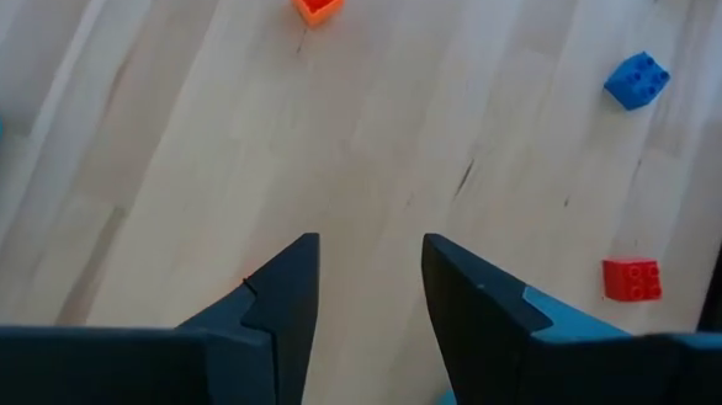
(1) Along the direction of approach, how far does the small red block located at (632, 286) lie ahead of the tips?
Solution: 17.4 cm
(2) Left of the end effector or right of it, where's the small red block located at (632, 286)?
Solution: Right
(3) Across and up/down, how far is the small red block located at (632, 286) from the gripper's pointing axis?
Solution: 23.0 cm to the right, 12.7 cm down
